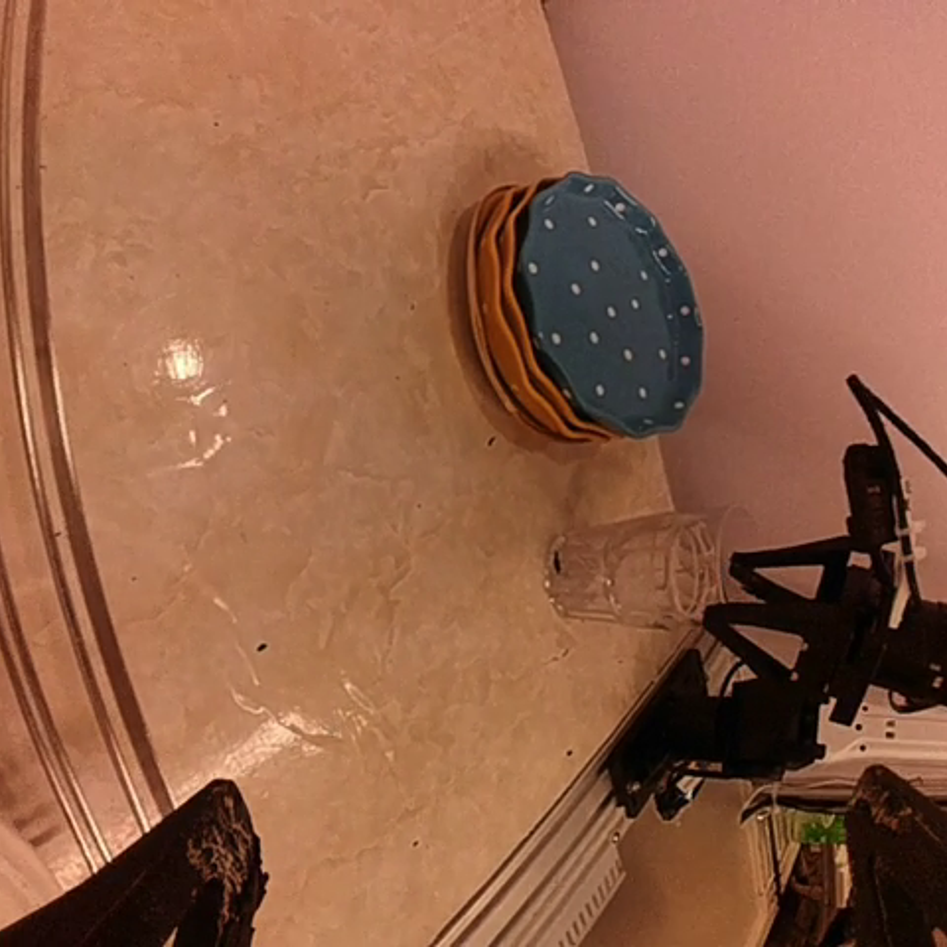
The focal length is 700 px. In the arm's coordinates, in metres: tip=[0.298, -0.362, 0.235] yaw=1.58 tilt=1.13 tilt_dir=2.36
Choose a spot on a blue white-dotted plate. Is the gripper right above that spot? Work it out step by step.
Blue white-dotted plate: at (596, 306)
Where the gripper would land: (61, 692)
Offset right in the image ~ 0.299 m
Offset up in the image ~ 0.251 m
Image right, in the arm's axes = (cos(yaw), sin(yaw)) = (cos(1.58), sin(1.58)) = (-0.009, 1.000)
Image up, in the arm's axes = (-sin(yaw), cos(yaw)) = (-1.000, -0.009)
Move = offset right * image right + offset up * image up = 0.299 * (-0.009, 1.000) + 0.251 * (-1.000, -0.009) = (-0.254, 0.297) m
Goal = tip + move = (0.298, -0.362) + (-0.254, 0.297) = (0.044, -0.065) m
Length of the move = sqrt((-0.254)**2 + 0.297**2) = 0.391 m
Lined up (within 0.02 m)? 0.391 >= 0.02, so no
